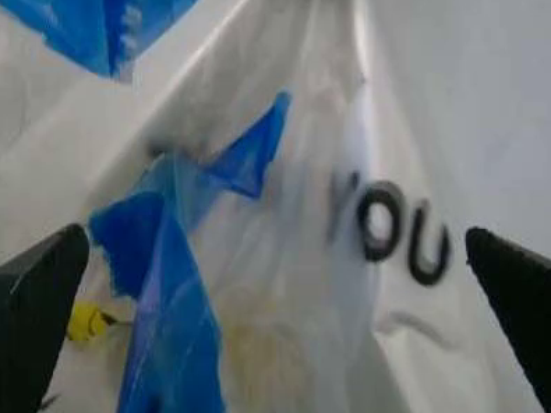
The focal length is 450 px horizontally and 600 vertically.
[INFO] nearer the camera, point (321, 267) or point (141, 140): point (321, 267)
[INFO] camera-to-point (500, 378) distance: 27.0 centimetres
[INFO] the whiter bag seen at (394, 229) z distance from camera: 26.1 centimetres
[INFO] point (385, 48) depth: 29.7 centimetres
